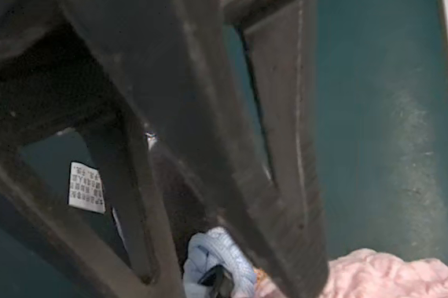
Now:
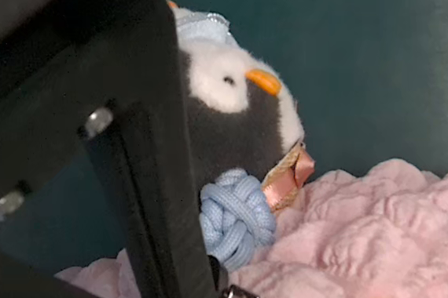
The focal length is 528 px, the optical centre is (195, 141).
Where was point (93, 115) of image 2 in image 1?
moved
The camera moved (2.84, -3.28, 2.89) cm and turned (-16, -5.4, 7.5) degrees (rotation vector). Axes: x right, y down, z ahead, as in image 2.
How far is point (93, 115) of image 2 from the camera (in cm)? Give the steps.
Same point in image 1: it moved, so can't triangulate
Depth ≈ 9.2 cm
